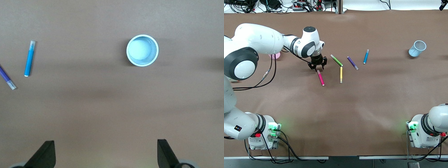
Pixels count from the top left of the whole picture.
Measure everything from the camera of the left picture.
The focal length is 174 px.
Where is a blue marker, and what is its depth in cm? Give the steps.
Pixel: (29, 58)
Edge pixels: (26, 76), (33, 40)
Apparent span = √((33 - 26)² + (76 - 40)²) = 37 px
True span ≈ 13.0 cm
Depth = focal length × true span / apparent span = 174 × 13.0 / 37 = 61.1 cm
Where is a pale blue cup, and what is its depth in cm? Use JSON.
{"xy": [142, 51], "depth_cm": 57.6}
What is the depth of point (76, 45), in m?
0.59
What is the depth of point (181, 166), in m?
0.10
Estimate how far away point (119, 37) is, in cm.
57.9
